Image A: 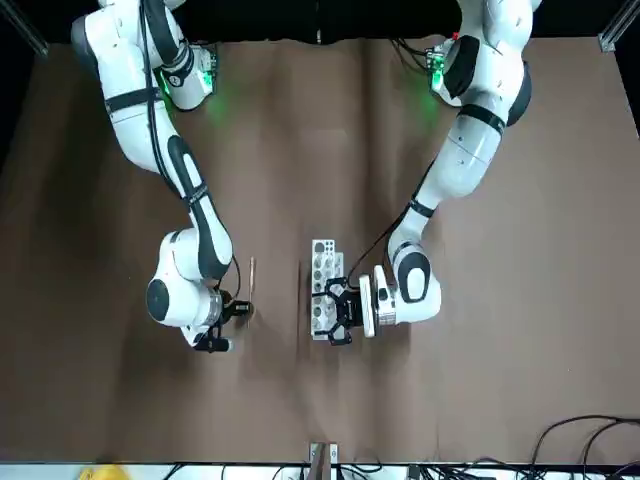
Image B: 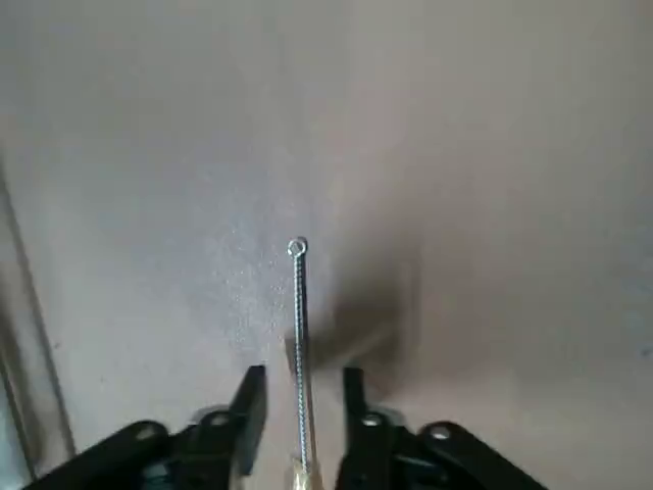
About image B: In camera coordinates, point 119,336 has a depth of 0.194m.
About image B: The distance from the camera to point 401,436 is 0.110m.
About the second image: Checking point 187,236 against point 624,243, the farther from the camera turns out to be point 187,236.
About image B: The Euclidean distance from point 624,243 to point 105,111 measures 0.192m.
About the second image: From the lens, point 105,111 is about 0.161m away.
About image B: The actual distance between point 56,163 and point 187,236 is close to 0.074m.
